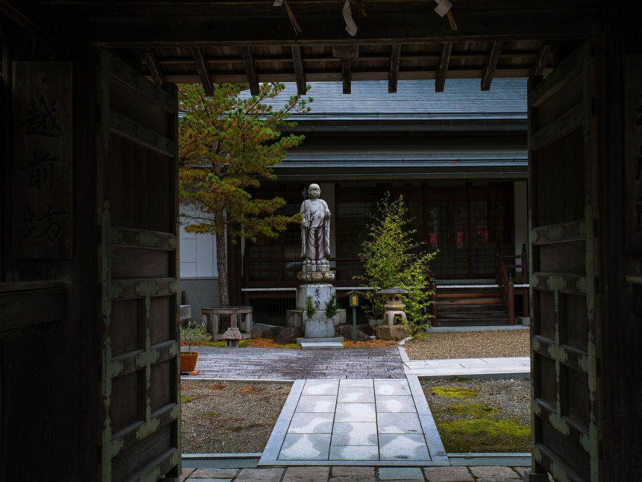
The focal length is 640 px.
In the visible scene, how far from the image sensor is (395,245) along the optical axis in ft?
48.9

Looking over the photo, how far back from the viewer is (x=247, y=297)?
1613cm

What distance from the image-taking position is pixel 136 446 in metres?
4.11

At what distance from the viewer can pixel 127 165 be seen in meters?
4.14

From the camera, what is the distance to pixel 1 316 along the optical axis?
3.04 metres

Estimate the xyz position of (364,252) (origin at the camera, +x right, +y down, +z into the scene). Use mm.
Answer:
(1122, 285, 16270)

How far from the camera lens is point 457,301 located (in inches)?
643

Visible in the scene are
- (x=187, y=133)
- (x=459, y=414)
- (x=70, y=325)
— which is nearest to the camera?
(x=70, y=325)

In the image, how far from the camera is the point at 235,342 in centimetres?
1368

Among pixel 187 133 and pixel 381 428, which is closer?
pixel 381 428

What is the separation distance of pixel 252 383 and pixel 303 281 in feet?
18.5

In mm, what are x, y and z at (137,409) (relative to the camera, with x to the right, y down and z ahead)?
(-1205, 1107, 4168)

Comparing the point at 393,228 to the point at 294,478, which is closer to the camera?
the point at 294,478

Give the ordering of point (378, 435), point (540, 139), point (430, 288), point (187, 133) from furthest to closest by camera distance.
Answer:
1. point (430, 288)
2. point (187, 133)
3. point (378, 435)
4. point (540, 139)

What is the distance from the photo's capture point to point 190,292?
1703cm

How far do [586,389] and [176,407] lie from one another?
9.30ft

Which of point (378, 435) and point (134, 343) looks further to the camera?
point (378, 435)

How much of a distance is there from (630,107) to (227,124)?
34.0 feet

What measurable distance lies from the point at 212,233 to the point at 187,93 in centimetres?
363

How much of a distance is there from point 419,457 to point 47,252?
3480 mm

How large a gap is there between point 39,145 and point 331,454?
11.5 ft

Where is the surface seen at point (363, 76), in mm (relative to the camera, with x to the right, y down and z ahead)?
(334, -1287, 4982)

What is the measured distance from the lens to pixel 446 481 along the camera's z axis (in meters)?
4.78
